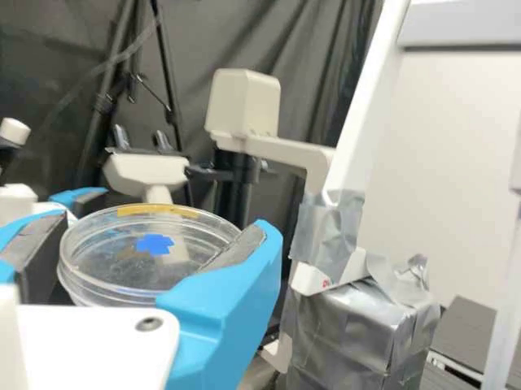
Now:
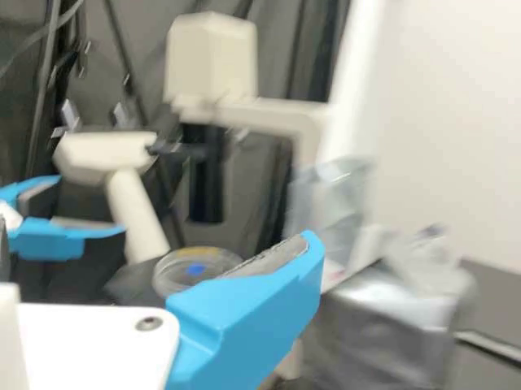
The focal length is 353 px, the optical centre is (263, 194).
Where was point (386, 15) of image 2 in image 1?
[377, 86]
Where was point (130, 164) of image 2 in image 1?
[166, 180]
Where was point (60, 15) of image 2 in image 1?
[119, 53]
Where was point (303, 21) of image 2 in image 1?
[329, 70]
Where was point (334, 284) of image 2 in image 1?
[322, 290]
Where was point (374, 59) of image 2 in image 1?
[366, 118]
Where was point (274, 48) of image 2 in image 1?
[300, 91]
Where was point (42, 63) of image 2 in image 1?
[100, 92]
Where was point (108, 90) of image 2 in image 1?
[151, 118]
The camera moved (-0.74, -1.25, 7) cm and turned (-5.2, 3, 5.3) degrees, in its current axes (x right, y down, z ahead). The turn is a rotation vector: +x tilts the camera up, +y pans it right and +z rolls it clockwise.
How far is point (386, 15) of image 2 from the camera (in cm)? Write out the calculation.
In image 1: (377, 86)
Lens distortion: small
Corrected for the turn = (377, 86) rotated by (5.2, -3, -5.3) degrees = (348, 42)
Parallax in x = 348 − 386 = -38 px
Pixels from centre = 348 − 263 = 85 px
Depth = (focal length × move right − pixels from centre × move ahead) ÷ parallax = (353 × (-0.74) − 85 × 7) ÷ (-38) = (-261.22 − 595) ÷ (-38) = -856.22 ÷ (-38) = 22.5 cm
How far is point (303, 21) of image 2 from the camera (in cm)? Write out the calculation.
In image 1: (329, 70)
Lens distortion: small
Corrected for the turn = (329, 70) rotated by (5.2, -3, -5.3) degrees = (299, 29)
Parallax in y = 29 − 21 = 8 px, too small to triangulate
Depth ≈ 106.5 cm
